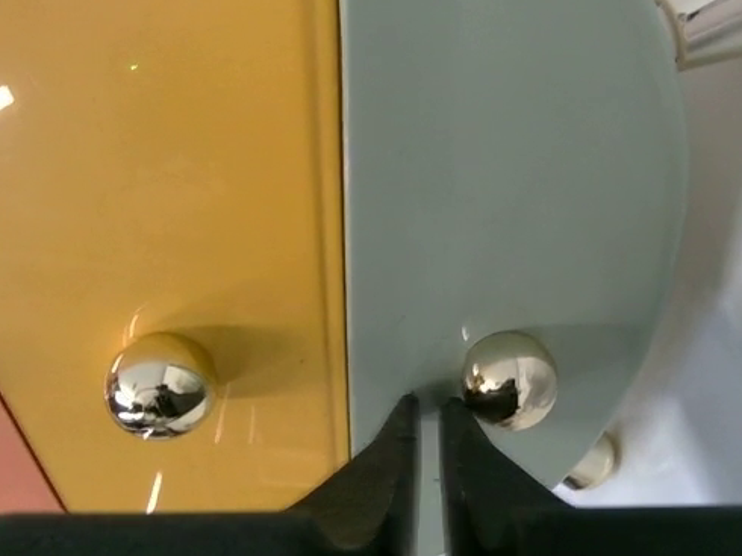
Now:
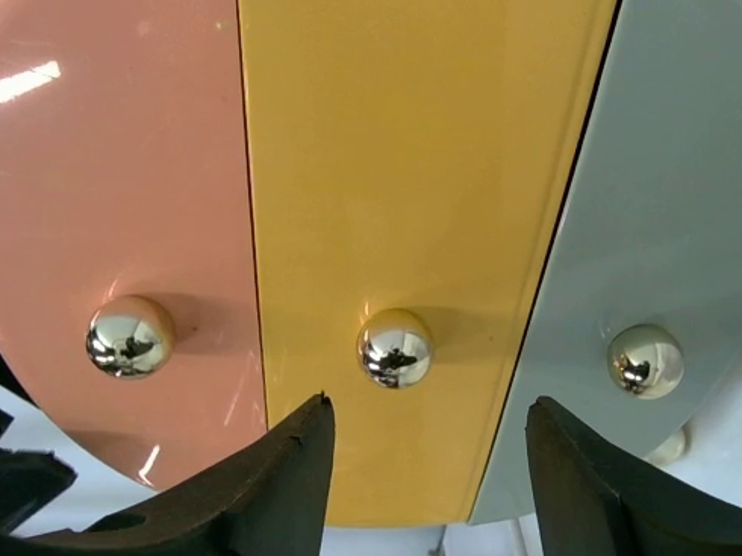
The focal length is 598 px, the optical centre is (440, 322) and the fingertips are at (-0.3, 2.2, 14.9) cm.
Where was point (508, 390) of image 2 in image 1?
[347, 422]
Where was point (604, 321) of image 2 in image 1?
[461, 328]
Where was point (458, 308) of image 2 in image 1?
[243, 326]
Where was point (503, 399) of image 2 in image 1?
[346, 432]
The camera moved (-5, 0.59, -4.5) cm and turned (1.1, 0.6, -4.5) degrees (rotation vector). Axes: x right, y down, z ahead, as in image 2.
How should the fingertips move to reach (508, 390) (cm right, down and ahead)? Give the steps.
In image 1: (347, 422)
Lens distortion: small
With the camera's turn undone = (347, 422) rotated by (-1.1, -0.6, 4.5) degrees = (332, 426)
Shift in x = 332 − 508 = -176 px
Pixels from centre = 332 − 440 = -108 px
Depth = (focal length × move right − pixels from centre × move ahead) ÷ shift = (598 × (-5) − (-108) × (-4.5)) ÷ (-176) = (-2990 − 486) ÷ (-176) = -3476 ÷ (-176) = 19.8 cm
Right of the camera = (x − centre x) × depth ÷ focal length = (508 − 440) × 19.8 ÷ 598 = 2.3 cm
Down from the camera = (y − centre y) × depth ÷ focal length = (390 − 322) × 19.8 ÷ 598 = 2.3 cm
From the fingertips = (right, down, depth) − fingertips = (2.3, 2.3, 19.8) − (-0.3, 2.2, 14.9) = (2.6, 0.1, 4.9) cm
Between the fingers? no
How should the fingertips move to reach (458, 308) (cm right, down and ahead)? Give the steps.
In image 1: (243, 326)
Lens distortion: small
With the camera's turn undone = (243, 326) rotated by (-1.1, -0.6, 4.5) degrees = (236, 322)
Shift in x = 236 − 458 = -222 px
Pixels from centre = 236 − 440 = -204 px
Depth = (focal length × move right − pixels from centre × move ahead) ÷ shift = (598 × (-5) − (-204) × (-4.5)) ÷ (-222) = (-2990 − 918) ÷ (-222) = -3908 ÷ (-222) = 17.6 cm
Right of the camera = (x − centre x) × depth ÷ focal length = (458 − 440) × 17.6 ÷ 598 = 0.5 cm
Down from the camera = (y − centre y) × depth ÷ focal length = (308 − 322) × 17.6 ÷ 598 = -0.4 cm
From the fingertips = (right, down, depth) − fingertips = (0.5, -0.4, 17.6) − (-0.3, 2.2, 14.9) = (0.8, -2.6, 2.7) cm
Between the fingers? no
